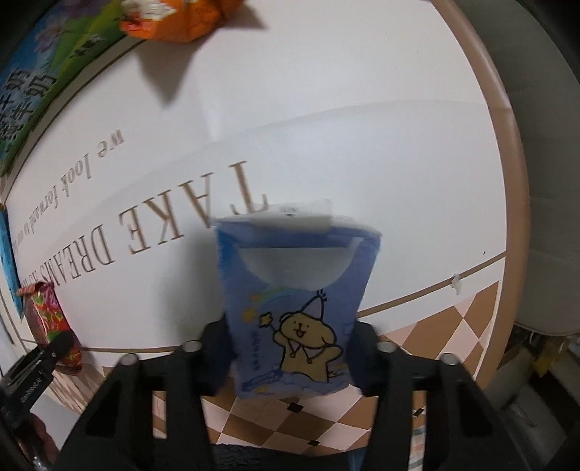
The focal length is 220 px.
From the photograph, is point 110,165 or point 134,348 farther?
point 134,348

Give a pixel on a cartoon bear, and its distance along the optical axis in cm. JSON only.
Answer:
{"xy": [304, 356], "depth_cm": 8.7}

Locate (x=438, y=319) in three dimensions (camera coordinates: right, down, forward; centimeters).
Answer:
(8.0, 3.9, 9.6)

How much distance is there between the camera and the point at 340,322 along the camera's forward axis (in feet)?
0.277

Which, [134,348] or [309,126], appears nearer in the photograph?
[309,126]

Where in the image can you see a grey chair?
(544,180)

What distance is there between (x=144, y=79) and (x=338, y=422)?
0.734 feet

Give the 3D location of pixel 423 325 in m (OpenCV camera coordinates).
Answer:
(0.070, 0.041, 0.096)

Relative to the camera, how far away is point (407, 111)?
0.073m

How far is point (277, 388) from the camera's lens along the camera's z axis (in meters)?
0.089

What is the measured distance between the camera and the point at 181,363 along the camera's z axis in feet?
0.206

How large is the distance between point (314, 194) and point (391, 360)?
0.217 ft

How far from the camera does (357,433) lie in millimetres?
118

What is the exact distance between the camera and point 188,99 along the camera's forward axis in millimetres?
70

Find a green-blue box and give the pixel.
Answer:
[32,86]

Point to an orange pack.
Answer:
(174, 21)

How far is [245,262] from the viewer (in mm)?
77

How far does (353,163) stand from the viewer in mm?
78

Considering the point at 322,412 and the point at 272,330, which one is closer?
the point at 272,330

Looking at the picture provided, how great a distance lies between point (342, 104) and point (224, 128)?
0.047 metres
